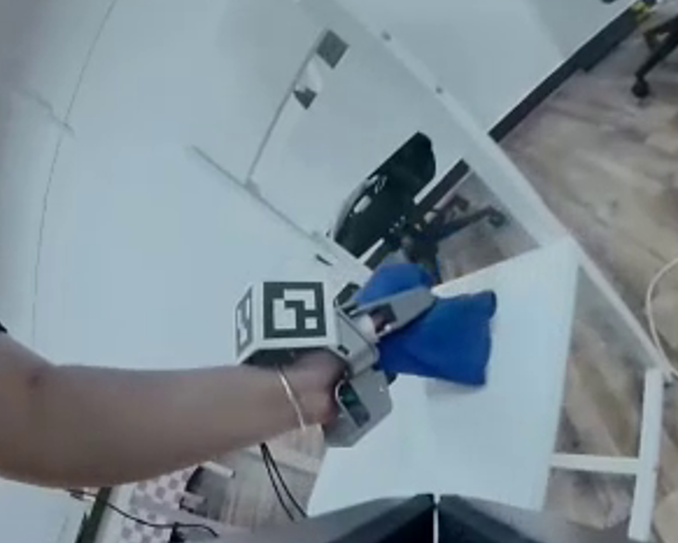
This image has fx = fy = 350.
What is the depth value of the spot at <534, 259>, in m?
approx. 0.354 m
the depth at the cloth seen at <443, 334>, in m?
approx. 0.345 m
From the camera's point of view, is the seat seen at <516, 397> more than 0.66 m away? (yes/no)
no
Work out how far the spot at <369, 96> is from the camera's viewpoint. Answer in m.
approx. 0.331 m
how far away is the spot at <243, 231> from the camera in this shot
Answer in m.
approx. 2.267 m
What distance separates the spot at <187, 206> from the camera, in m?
approx. 2.217 m
